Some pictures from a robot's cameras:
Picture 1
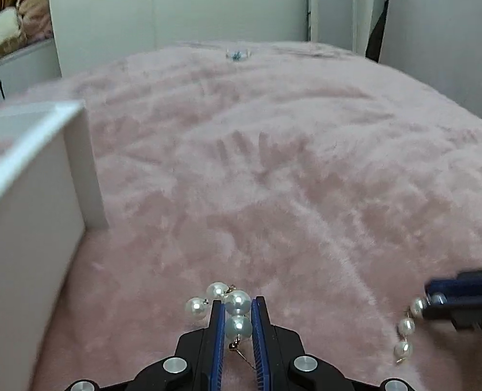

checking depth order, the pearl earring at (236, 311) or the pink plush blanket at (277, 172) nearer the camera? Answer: The nearer one is the pearl earring.
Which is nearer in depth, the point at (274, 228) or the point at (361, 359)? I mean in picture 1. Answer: The point at (361, 359), I think.
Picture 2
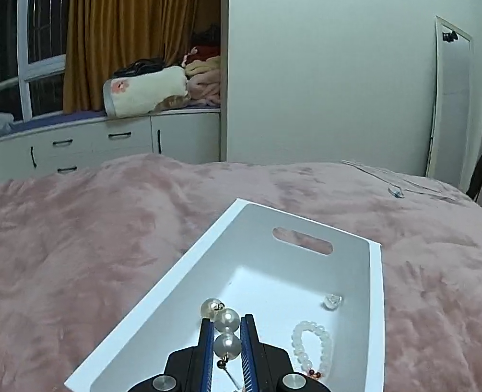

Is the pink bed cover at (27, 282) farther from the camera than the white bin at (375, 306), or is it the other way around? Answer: My answer is the pink bed cover.
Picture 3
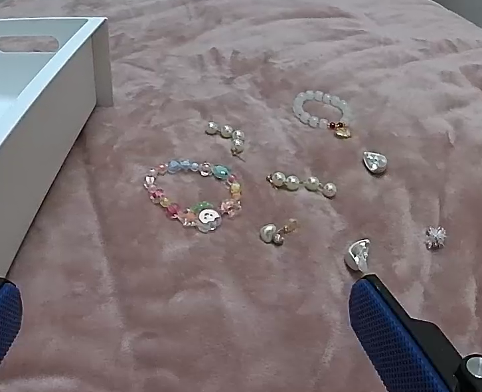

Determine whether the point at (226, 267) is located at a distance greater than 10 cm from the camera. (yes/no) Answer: Yes
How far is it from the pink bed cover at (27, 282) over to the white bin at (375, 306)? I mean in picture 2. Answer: Straight line: 43.8 cm.
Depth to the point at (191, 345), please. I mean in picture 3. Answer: Approximately 23.7 cm.
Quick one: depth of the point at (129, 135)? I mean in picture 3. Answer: I'd say 37.5 cm.
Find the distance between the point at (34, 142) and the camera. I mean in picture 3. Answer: It's 25.9 cm away.
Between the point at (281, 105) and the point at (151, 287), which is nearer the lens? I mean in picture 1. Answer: Going with the point at (151, 287).
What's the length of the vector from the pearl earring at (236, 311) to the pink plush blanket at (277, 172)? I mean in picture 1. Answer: They're about 16.9 cm apart.
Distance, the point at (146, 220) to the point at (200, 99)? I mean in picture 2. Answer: I get 126.7 cm.
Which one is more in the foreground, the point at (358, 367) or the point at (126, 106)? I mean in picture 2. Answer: That would be the point at (358, 367).
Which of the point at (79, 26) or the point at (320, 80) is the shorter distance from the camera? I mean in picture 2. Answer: The point at (320, 80) is closest.
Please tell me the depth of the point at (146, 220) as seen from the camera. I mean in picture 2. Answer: It's about 43.8 cm away.
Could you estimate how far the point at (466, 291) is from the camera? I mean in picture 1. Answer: That's 14.2 cm.
